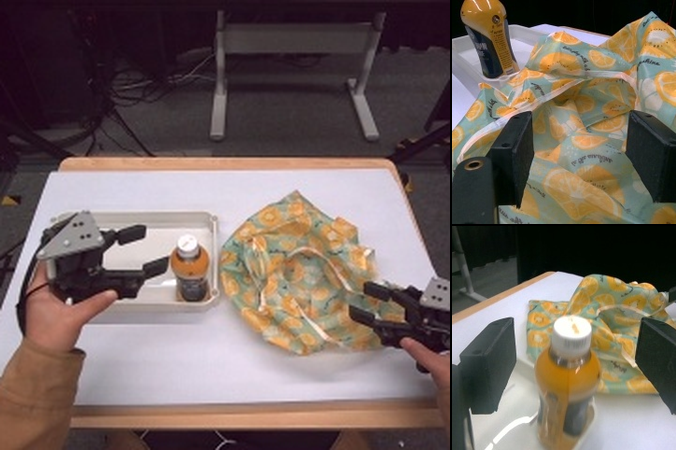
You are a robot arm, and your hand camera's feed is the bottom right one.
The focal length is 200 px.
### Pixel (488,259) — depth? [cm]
242 cm

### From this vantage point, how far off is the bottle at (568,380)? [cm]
16 cm

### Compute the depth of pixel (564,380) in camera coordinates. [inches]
6 in

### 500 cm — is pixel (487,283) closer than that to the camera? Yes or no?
yes

